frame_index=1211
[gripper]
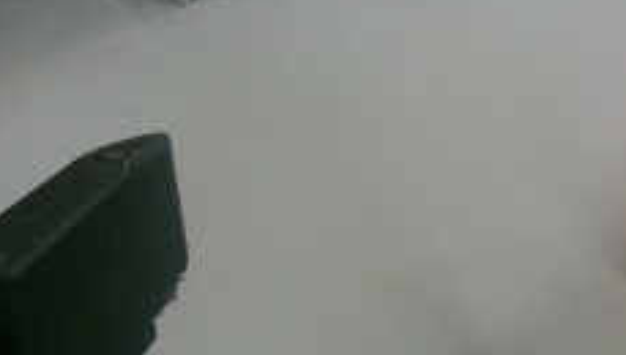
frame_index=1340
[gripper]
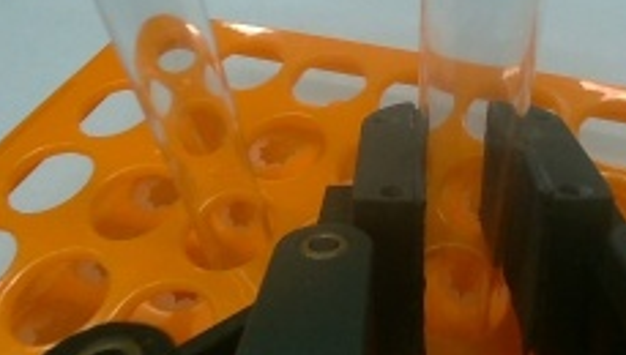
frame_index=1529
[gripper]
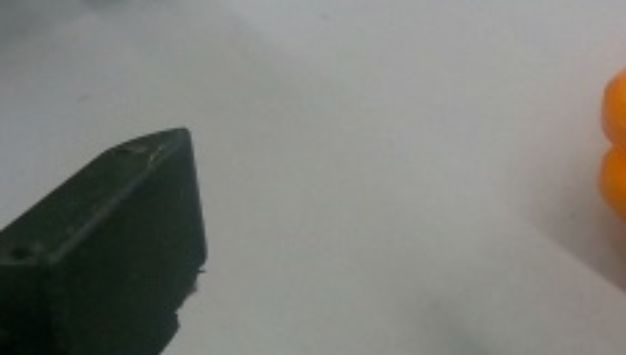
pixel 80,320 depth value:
71 mm
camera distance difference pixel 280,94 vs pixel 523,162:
54 mm
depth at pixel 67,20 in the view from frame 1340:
275 mm
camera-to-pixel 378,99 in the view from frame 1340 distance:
130 mm
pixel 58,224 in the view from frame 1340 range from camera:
127 mm
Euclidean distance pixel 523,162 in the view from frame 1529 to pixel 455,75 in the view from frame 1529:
55 mm
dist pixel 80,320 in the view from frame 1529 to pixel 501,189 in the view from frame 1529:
151 mm
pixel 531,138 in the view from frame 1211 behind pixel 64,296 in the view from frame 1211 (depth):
136 mm
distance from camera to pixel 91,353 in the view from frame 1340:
63 mm
